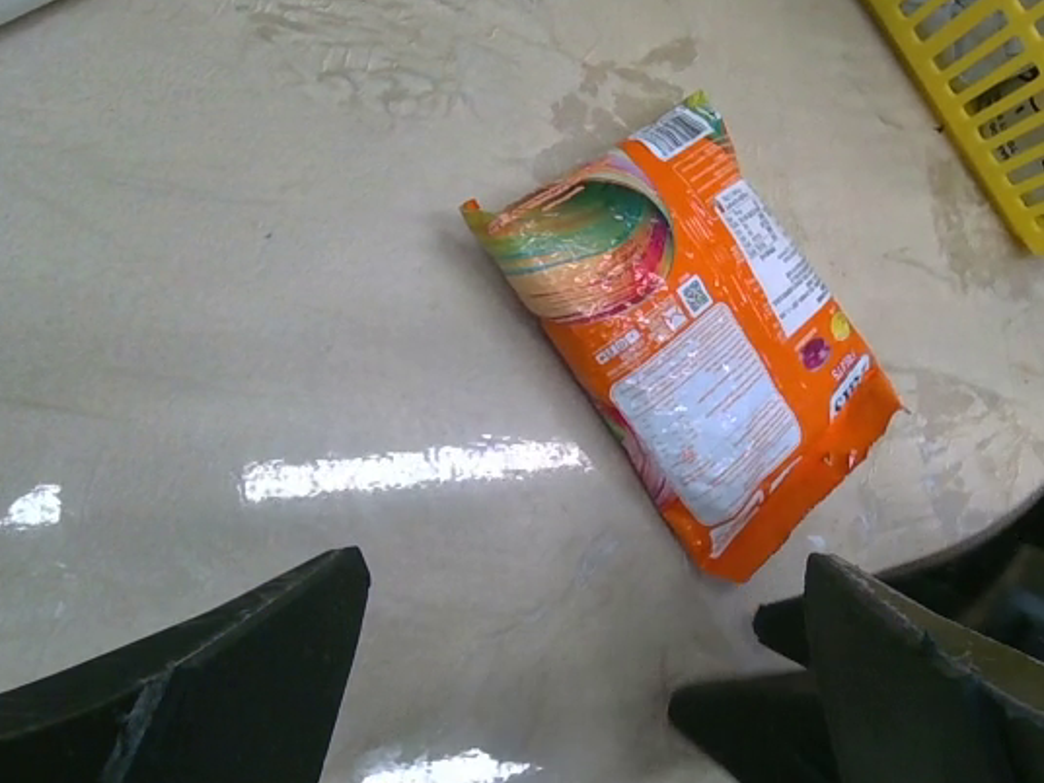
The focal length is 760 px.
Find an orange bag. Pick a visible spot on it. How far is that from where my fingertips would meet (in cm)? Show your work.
Where the fingertips would meet: at (582, 574), depth ≈ 14.8 cm
Orange bag: at (713, 349), depth ≈ 26.6 cm
Ahead = object depth − fingertip depth = 26.6 − 14.8 = 11.8 cm
Right of the fingertips ≈ 3.9 cm
Down from the fingertips ≈ -5.9 cm
Distance = √(ahead² + right² + down²) = √(11.8² + 3.9² + (-5.9)²) = 13.8 cm
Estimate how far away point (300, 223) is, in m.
0.24
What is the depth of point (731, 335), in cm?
27.1
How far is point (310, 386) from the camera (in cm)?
23.1
